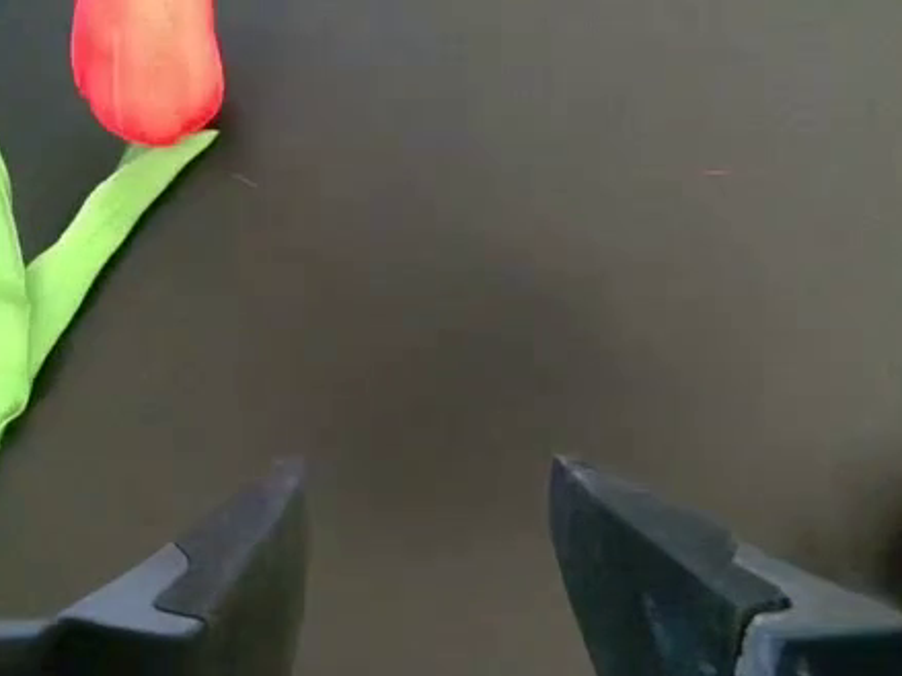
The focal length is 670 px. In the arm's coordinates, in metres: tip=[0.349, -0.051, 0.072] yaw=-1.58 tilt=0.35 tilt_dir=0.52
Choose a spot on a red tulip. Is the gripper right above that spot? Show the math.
Red tulip: at (148, 68)
Where the gripper would land: (472, 421)
Gap right in the image ≈ -0.076 m
Gap up in the image ≈ 0.088 m
Image right, in the arm's axes = (cos(yaw), sin(yaw)) = (cos(-1.58), sin(-1.58)) = (-0.009, -1.000)
Image up, in the arm's axes = (-sin(yaw), cos(yaw)) = (1.000, -0.009)
Move = gap right * image right + gap up * image up = -0.076 * (-0.009, -1.000) + 0.088 * (1.000, -0.009) = (0.089, 0.075) m
Goal = tip + move = (0.349, -0.051) + (0.089, 0.075) = (0.438, 0.024) m
Length of the move = sqrt(0.089^2 + 0.075^2) = 0.116 m
Lined up (within 0.02 m)? 0.116 >= 0.02, so no
